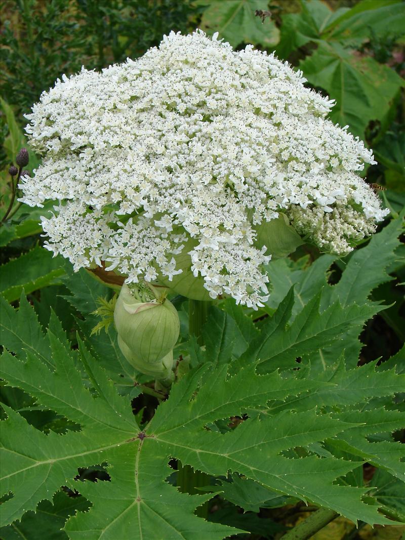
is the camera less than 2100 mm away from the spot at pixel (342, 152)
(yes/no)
yes
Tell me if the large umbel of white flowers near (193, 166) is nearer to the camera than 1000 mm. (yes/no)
yes
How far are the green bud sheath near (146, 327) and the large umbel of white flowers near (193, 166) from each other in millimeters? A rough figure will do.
approximately 162 mm
